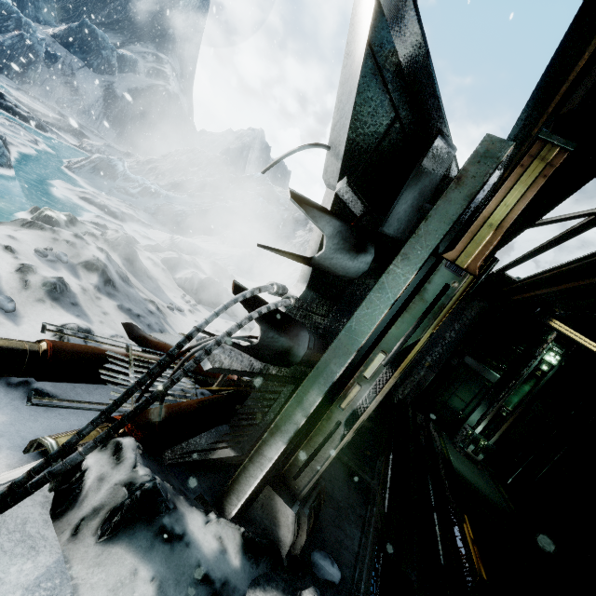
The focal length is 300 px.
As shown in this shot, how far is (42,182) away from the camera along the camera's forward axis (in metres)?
9.58

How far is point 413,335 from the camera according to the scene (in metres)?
1.51

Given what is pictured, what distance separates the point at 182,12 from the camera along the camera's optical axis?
50.2 metres

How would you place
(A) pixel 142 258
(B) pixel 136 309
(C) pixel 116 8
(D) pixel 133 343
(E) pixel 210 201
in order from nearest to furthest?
1. (D) pixel 133 343
2. (B) pixel 136 309
3. (A) pixel 142 258
4. (E) pixel 210 201
5. (C) pixel 116 8

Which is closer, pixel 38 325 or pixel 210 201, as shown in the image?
pixel 38 325

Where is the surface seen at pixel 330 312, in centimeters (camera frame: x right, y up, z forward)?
(26, -12, 239)

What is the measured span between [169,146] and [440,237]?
1857 inches

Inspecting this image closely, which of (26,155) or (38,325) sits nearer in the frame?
(38,325)

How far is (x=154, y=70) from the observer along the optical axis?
140 ft

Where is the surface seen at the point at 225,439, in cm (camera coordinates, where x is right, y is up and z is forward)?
(-57, -112, 236)

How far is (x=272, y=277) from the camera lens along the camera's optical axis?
13.6 meters

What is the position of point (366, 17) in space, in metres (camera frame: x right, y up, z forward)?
(0.29, 1.20, 1.28)

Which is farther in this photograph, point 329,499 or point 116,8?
point 116,8

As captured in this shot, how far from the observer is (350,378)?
2.42m

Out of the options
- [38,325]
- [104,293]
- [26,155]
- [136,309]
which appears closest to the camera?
[38,325]

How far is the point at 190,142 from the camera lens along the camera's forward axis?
45.6m

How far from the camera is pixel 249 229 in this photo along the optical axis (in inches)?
606

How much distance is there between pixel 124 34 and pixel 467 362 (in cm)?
6409

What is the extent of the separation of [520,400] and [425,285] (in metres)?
9.49

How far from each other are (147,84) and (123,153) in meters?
27.1

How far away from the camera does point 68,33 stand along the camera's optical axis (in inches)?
1332

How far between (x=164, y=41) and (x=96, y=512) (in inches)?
2568

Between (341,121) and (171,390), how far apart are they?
2.50 m
